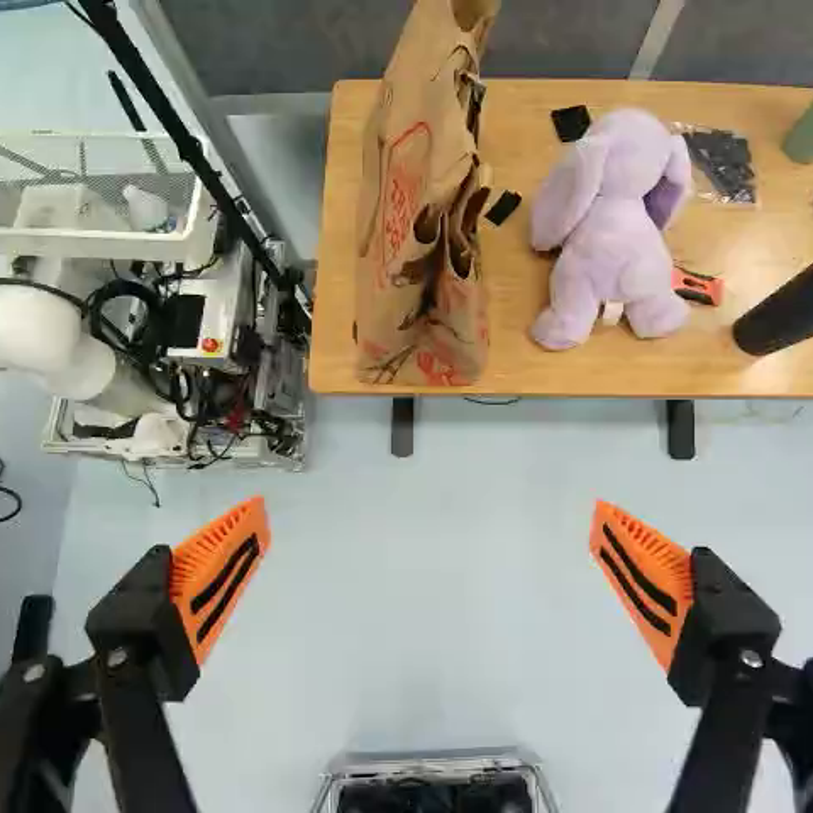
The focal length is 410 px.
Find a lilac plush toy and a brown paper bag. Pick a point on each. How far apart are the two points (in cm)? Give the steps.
Lilac plush toy: pixel (619, 187), depth ≈ 51.3 cm
Brown paper bag: pixel (437, 100), depth ≈ 36.9 cm
Gap across the image ≈ 23.7 cm
Depth gap = 51.3 - 36.9 = 14.4 cm
Distance = √(gap across the image² + depth gap²) = √(23.7² + 14.4²) = 27.7 cm
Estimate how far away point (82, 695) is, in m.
0.10
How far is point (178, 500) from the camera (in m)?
1.27
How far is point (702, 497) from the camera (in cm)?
122.6
